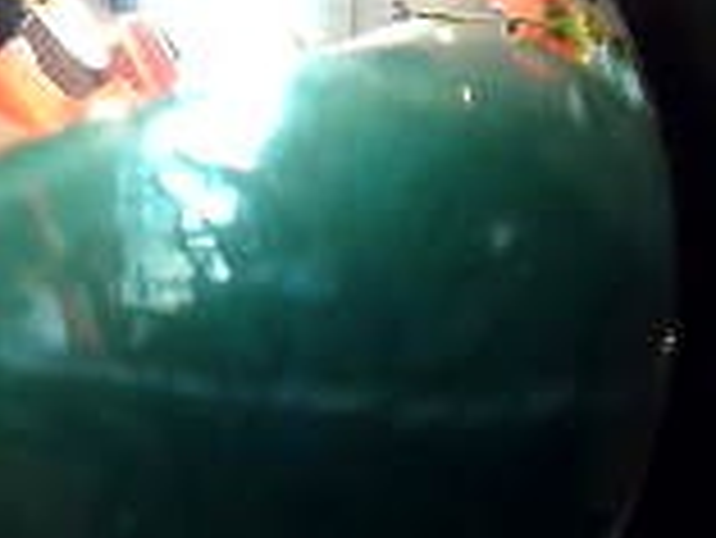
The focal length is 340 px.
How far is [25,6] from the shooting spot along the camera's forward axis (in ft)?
1.224

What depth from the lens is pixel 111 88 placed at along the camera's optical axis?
5.899 feet

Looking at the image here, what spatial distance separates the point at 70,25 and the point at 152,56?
1640 mm

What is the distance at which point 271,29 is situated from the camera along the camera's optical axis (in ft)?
15.834

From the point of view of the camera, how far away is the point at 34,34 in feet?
4.165

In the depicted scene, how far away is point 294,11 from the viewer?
474.1cm

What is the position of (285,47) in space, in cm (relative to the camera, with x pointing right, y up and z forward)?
(-64.4, 328.5, 501.5)

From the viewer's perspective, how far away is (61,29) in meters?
0.964

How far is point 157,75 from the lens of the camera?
2491mm

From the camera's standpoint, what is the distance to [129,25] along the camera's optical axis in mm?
2323

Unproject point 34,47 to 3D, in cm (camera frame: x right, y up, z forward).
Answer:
(-179.1, 163.0, 135.2)

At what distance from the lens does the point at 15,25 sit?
1.171 feet

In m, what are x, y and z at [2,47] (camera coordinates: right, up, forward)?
(-0.603, 0.507, 0.364)
